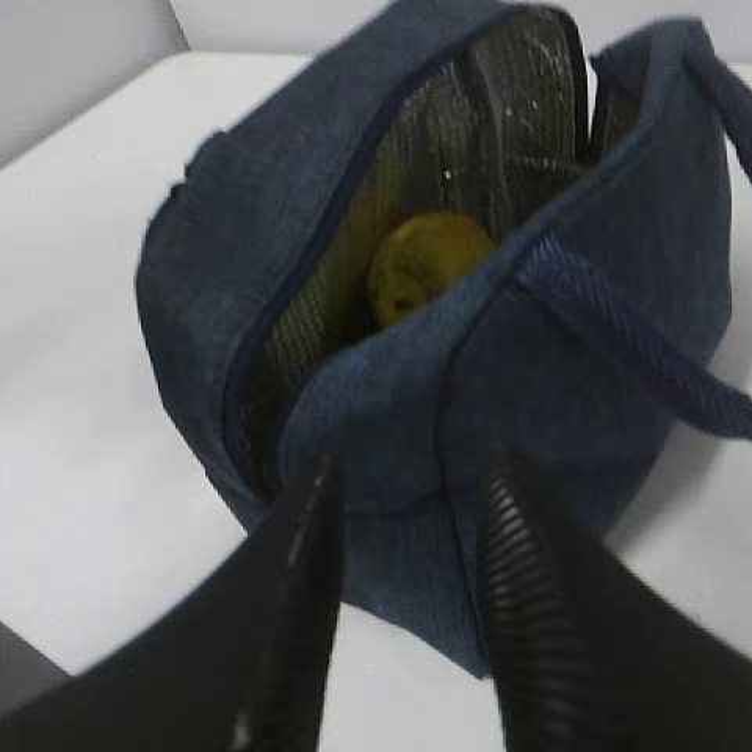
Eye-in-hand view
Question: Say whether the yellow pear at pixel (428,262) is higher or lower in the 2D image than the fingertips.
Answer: higher

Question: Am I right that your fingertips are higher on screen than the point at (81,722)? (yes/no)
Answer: yes

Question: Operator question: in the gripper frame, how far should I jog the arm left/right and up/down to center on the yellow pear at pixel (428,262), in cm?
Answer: right by 1 / down by 3

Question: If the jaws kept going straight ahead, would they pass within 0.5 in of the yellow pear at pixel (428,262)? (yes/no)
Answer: no

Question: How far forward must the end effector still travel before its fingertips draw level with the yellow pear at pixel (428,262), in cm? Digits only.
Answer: 22

